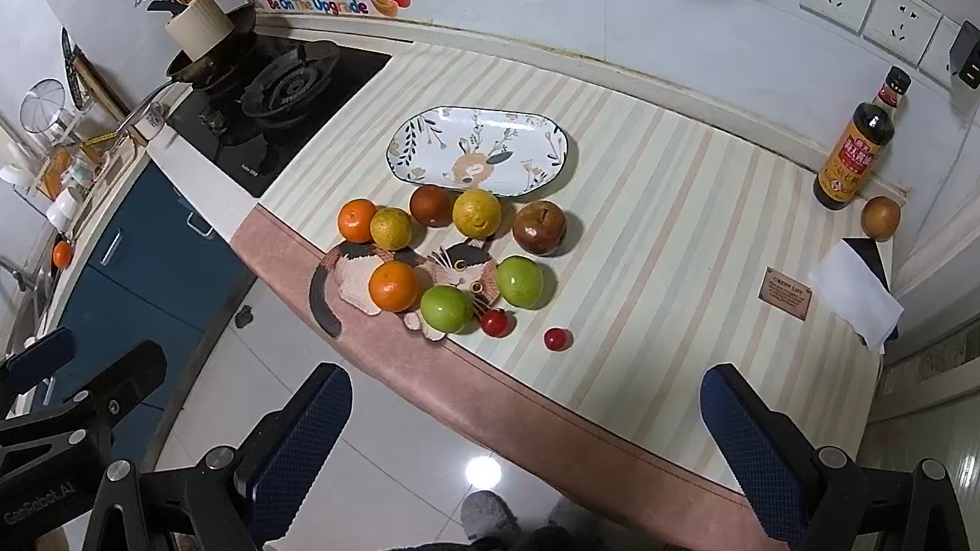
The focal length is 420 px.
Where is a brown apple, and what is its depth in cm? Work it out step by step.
Position in the image: (539, 227)
Edges: (518, 244), (561, 210)
Apparent span = √((561 − 518)² + (244 − 210)²) = 55 px
True span ≈ 6.6 cm
Depth = focal length × true span / apparent span = 420 × 6.6 / 55 = 50.4 cm
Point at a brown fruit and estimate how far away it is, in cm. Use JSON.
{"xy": [879, 217], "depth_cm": 45.0}
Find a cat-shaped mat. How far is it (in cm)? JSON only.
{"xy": [454, 267], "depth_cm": 54.0}
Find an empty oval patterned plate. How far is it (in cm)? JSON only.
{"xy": [480, 151], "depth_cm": 62.0}
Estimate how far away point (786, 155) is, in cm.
56.1
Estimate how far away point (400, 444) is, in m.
1.155
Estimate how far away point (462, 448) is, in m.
1.138
